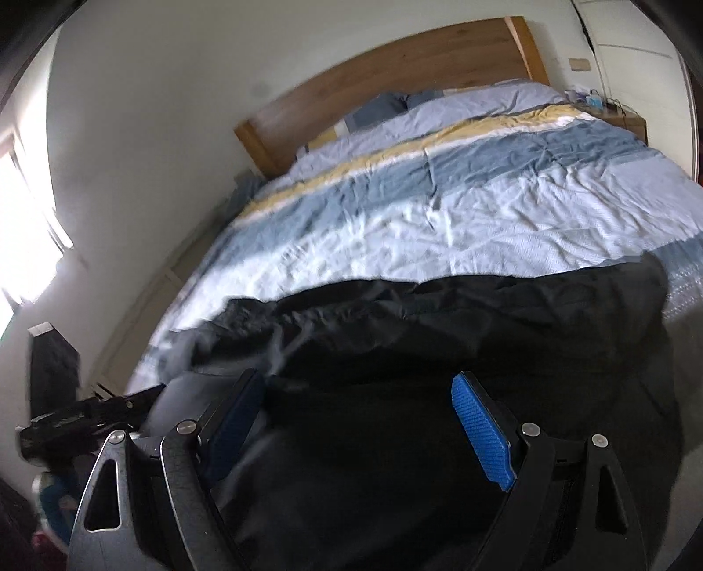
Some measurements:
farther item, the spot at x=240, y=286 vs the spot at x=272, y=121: spot at x=272, y=121
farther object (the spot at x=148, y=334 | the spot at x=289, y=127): spot at x=289, y=127
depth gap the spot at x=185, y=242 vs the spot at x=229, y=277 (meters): 0.7
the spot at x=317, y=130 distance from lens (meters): 1.3
